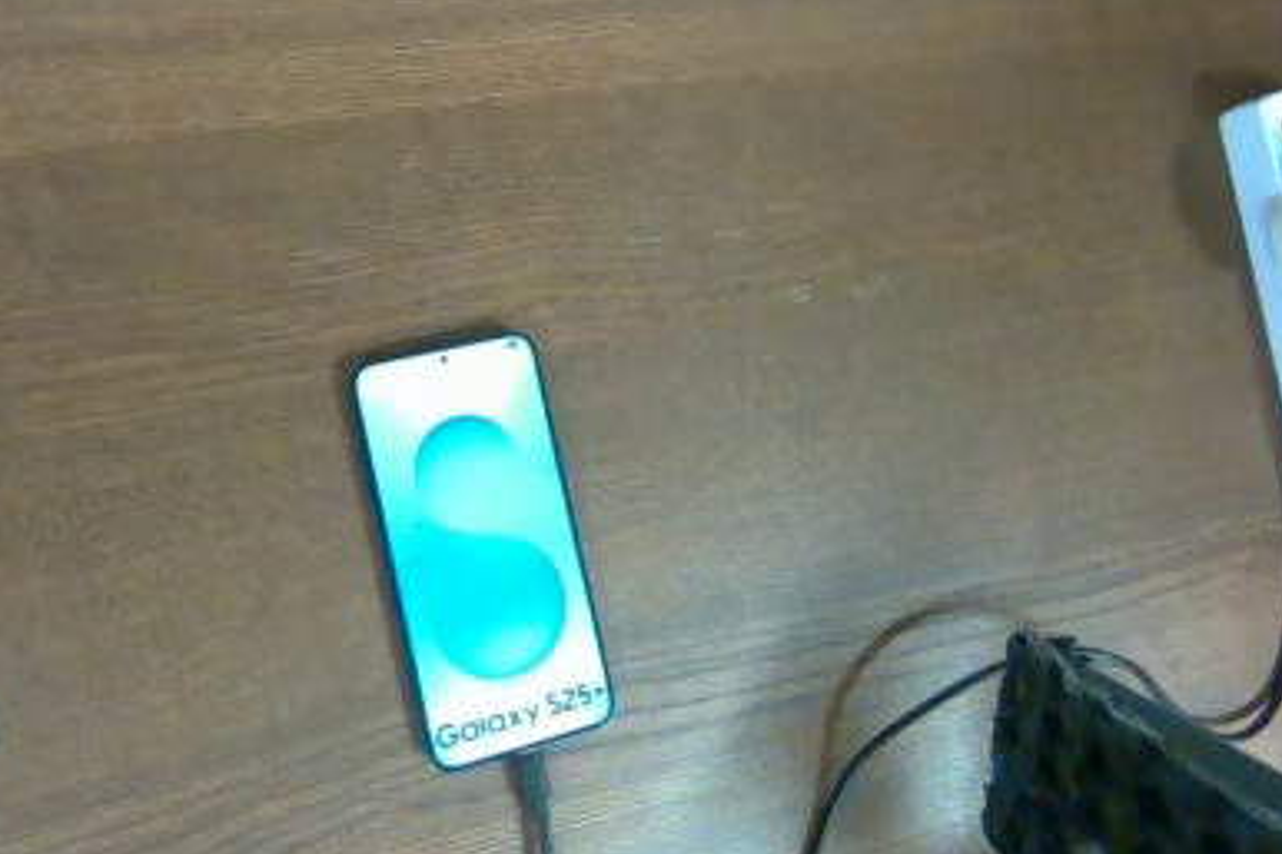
**Question:** what depth is the phone at
Use centimeters.
**Answer:** Roughly 41.9 centimetres.

**Question:** I need the width of the phone. Use centimeters.
**Answer:** Something like 7.4 centimetres.

**Question:** What is the longest dimension of the phone (centimeters)?
**Answer:** That's around 15.6 centimetres.

